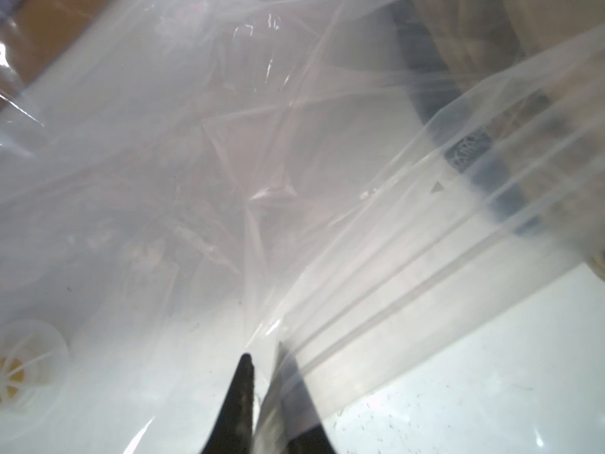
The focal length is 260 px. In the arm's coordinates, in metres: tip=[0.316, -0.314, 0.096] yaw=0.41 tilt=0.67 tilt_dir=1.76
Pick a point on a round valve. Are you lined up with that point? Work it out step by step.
Round valve: at (17, 371)
Going straight down, the gripper lands at: (243, 321)
Error right in the image ≈ -0.130 m
Error up in the image ≈ -0.022 m
Image right, in the arm's axes = (cos(yaw), sin(yaw)) = (cos(0.41), sin(0.41)) = (0.917, 0.399)
Image up, in the arm's axes = (-sin(yaw), cos(yaw)) = (-0.399, 0.917)
Move = error right × image right + error up × image up = -0.130 × (0.917, 0.399) + (-0.022) × (-0.399, 0.917) = (-0.110, -0.072) m
Target = tip + move = (0.316, -0.314) + (-0.110, -0.072) = (0.206, -0.386) m
Length of the move = √((-0.110)² + (-0.072)²) = 0.131 m
Lined up (within 0.02 m)? 0.131 ≥ 0.02, so no
